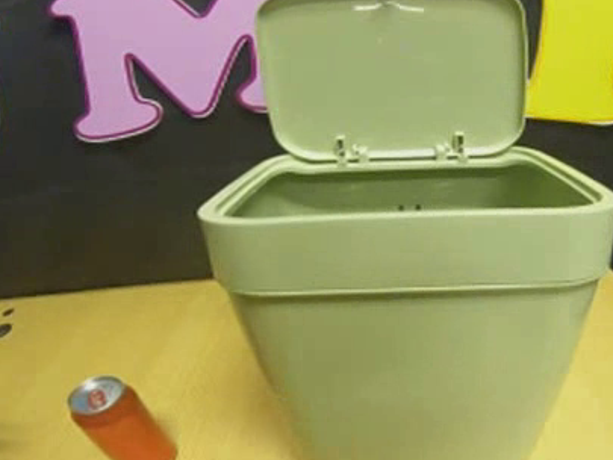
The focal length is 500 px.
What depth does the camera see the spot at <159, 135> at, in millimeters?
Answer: Roughly 597 millimeters
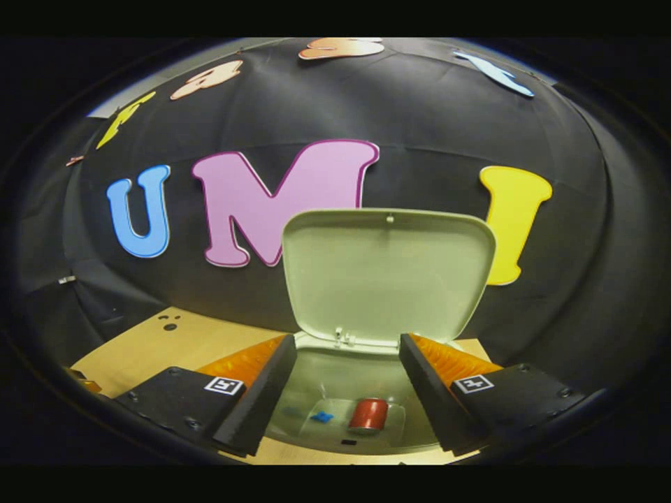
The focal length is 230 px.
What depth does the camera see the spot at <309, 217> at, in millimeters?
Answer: Roughly 196 millimeters
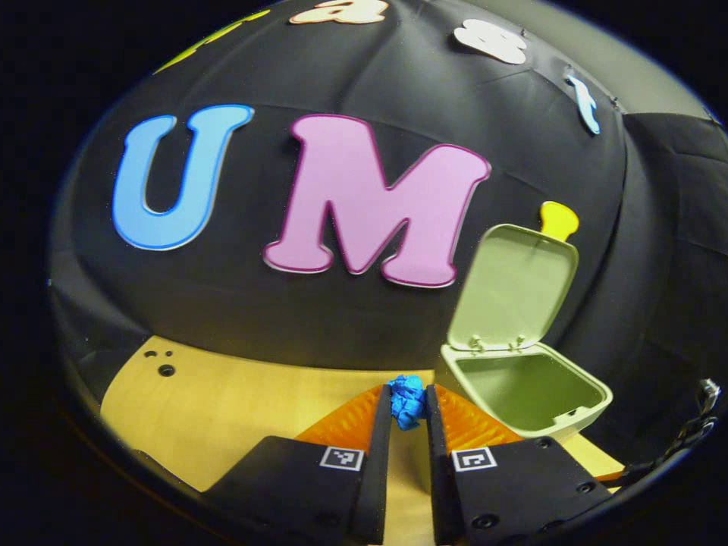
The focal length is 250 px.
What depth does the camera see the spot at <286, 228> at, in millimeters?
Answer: Roughly 390 millimeters
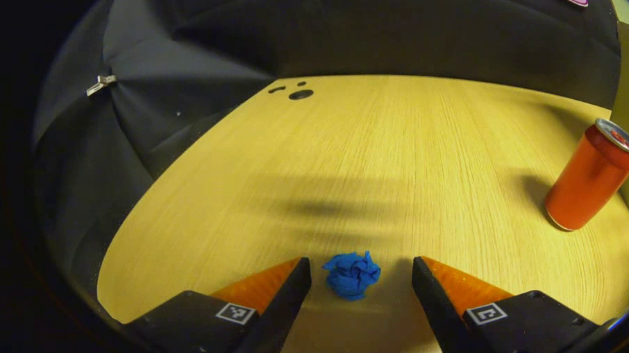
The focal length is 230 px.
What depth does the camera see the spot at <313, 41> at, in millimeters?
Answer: Roughly 401 millimeters
